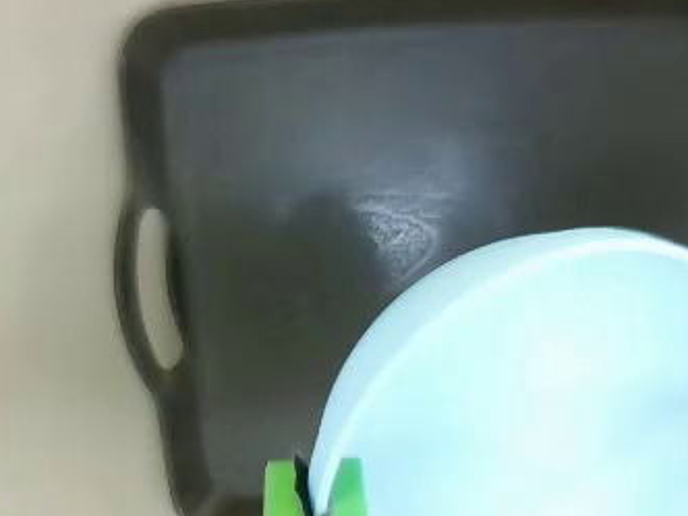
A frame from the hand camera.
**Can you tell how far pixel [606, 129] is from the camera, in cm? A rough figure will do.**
Around 43 cm.

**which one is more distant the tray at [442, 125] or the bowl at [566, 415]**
It's the tray.

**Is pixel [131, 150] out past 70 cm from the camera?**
no

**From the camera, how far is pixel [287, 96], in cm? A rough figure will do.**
The camera is 39 cm from pixel [287, 96].

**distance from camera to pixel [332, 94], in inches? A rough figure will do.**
It's 16 in away.

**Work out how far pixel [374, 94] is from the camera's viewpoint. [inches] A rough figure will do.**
It's about 16 in away.

